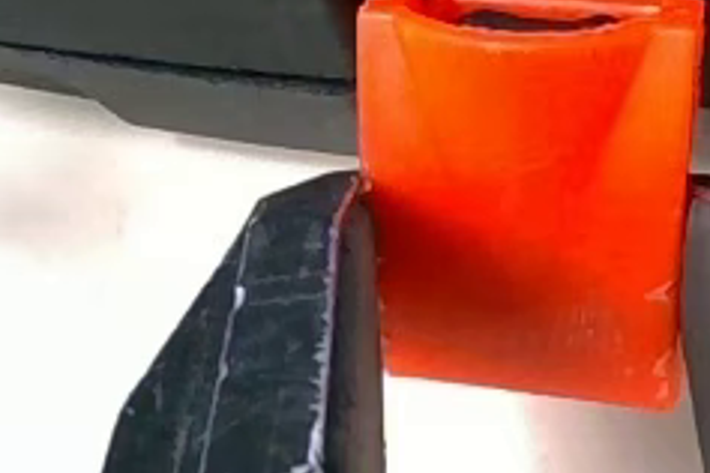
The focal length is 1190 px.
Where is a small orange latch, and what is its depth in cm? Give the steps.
Location: (528, 112)
Edges: (366, 175), (683, 195)
Size in the image = √((683 − 366)² + (195 − 175)²) = 318 px
Real size ≈ 2.8 cm
Distance from the camera = focal length × real size ÷ size in the image = 1190 × 2.8 ÷ 318 = 10.5 cm
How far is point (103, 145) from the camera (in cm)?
15.9
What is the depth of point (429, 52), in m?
0.10
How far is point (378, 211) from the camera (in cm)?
10.7
